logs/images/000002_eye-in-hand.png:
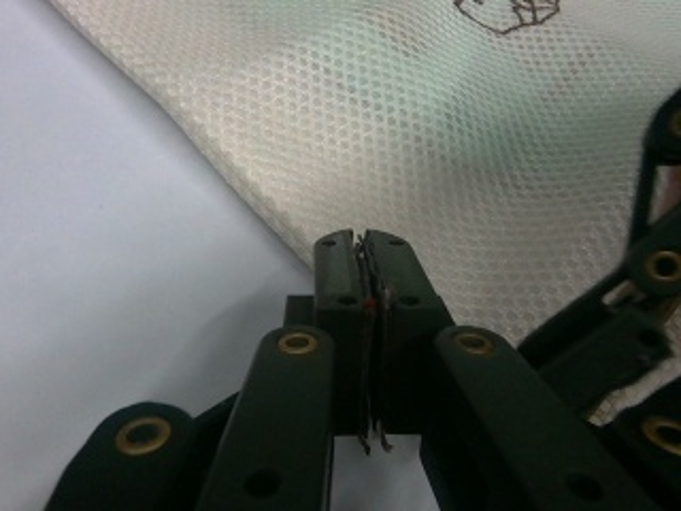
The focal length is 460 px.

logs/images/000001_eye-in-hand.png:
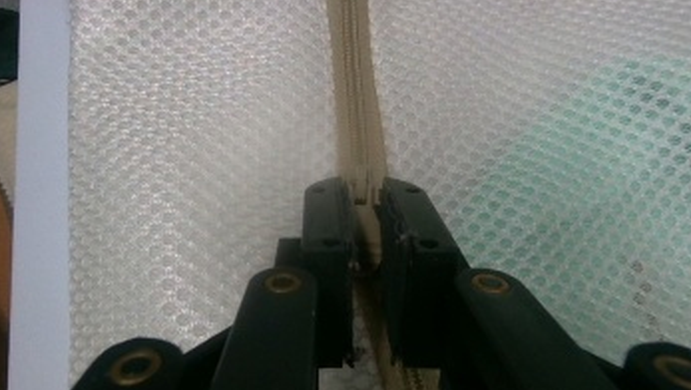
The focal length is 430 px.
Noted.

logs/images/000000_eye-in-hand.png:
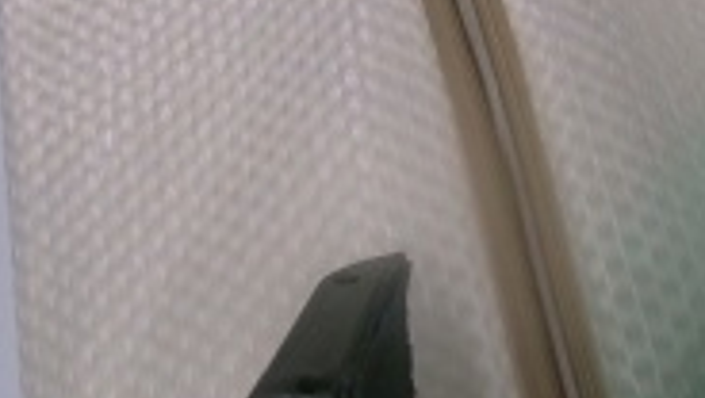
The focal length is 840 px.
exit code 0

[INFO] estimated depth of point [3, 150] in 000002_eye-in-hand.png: 13.2 cm
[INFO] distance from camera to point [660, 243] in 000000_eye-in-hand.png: 12.0 cm
